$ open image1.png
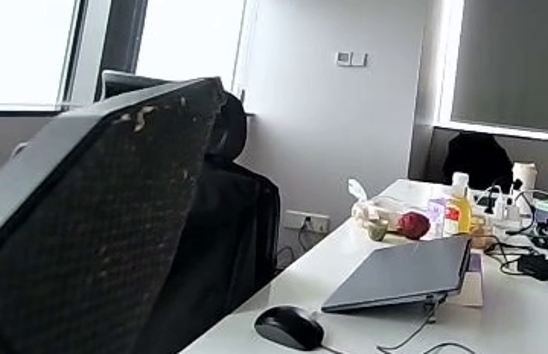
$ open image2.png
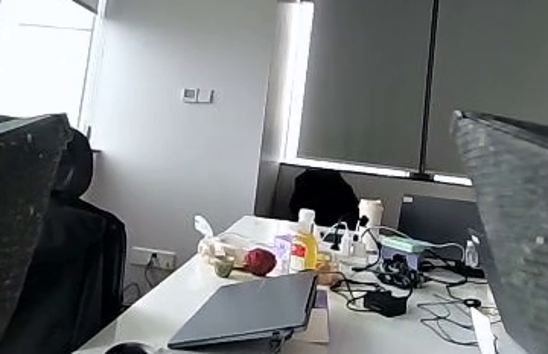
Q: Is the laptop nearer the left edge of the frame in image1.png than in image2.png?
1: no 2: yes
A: 1
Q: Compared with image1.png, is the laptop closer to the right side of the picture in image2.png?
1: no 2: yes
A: 1
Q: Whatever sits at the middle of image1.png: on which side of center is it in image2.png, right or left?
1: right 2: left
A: 2
